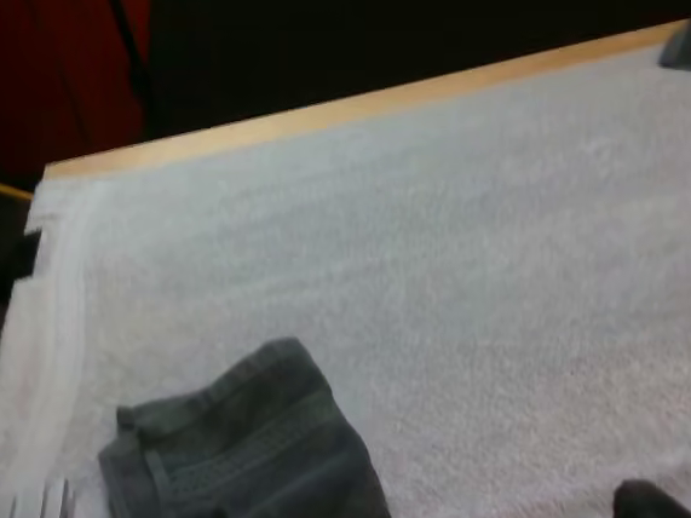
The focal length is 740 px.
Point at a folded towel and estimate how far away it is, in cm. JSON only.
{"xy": [239, 455], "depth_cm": 46.5}
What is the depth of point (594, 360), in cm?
49.4
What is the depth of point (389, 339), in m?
0.545
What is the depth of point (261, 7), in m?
1.123
